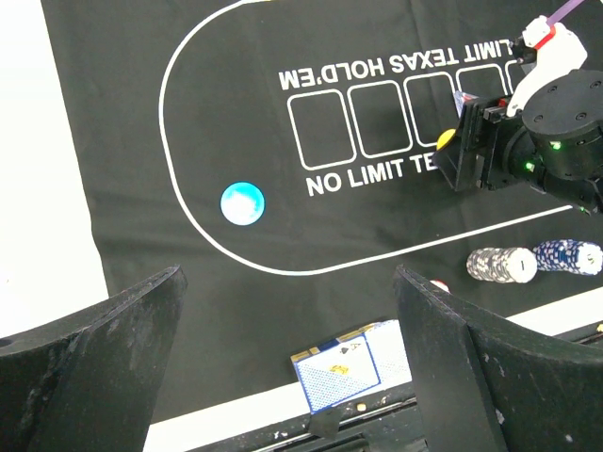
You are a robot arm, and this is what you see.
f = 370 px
### What is the depth value of point column 298, row 155? Answer in cm. Digits only.
45.0

### Find the distance between point column 449, row 128 and the camera. Answer in cm. Digits only.
48.9

### Depth of point column 154, row 61 from the viewer? Answer in cm. Digits only.
42.4

### Camera-to-point column 363, row 400 range? Answer in cm. Digits only.
46.6

